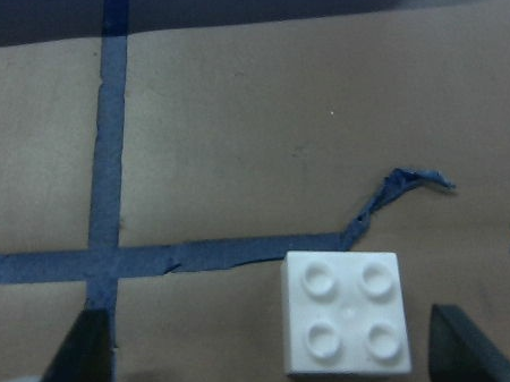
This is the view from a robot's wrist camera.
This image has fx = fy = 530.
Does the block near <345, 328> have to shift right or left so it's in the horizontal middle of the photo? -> Left.
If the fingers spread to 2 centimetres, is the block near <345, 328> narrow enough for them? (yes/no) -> No.
